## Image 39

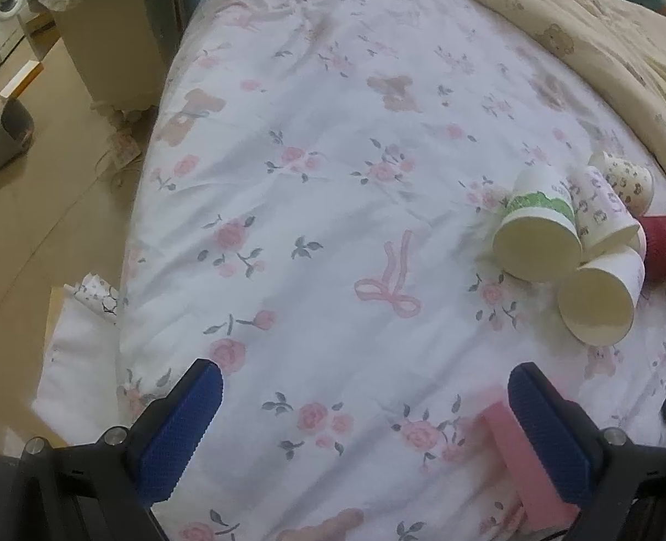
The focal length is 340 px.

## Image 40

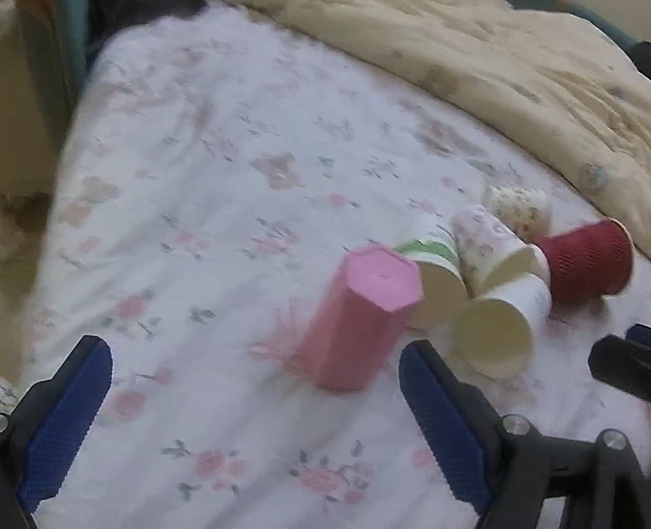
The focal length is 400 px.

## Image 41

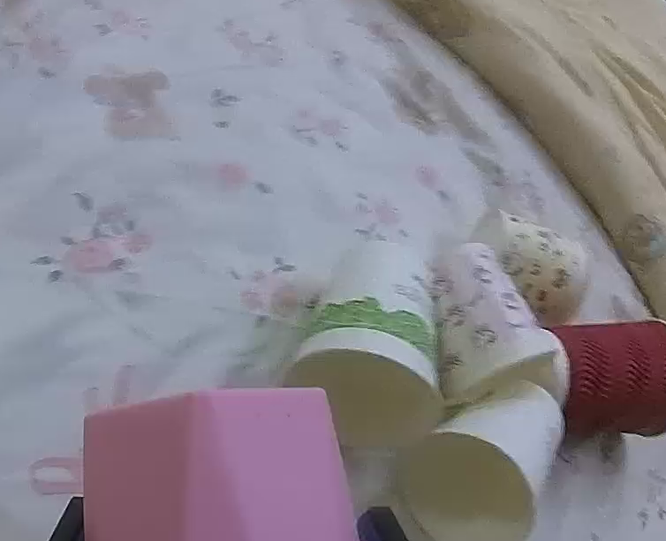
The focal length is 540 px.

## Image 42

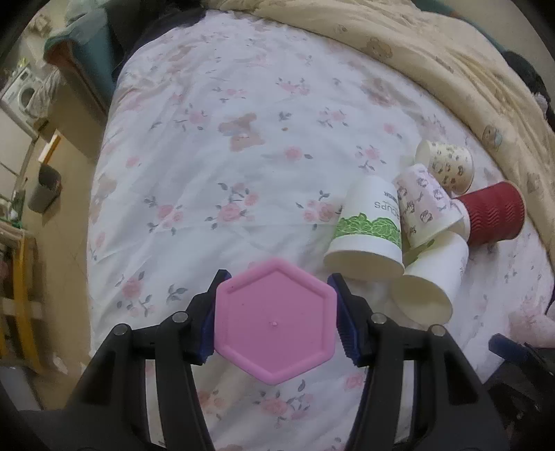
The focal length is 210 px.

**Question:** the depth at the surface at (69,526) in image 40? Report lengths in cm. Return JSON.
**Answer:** {"result_cm": 14.5}

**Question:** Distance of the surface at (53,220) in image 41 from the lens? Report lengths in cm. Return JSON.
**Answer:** {"result_cm": 22.7}

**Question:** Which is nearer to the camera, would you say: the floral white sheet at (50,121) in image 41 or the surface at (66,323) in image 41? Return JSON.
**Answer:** {"result": "surface at (66,323) in image 41"}

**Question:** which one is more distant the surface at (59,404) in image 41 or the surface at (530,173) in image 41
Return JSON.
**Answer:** {"result": "surface at (530,173) in image 41"}

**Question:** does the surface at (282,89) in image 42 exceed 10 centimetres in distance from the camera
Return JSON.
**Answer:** {"result": true}

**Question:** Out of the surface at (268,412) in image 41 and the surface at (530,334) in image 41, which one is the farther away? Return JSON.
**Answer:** {"result": "surface at (530,334) in image 41"}

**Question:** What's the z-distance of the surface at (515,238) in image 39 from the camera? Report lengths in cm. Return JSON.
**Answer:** {"result_cm": 21.8}

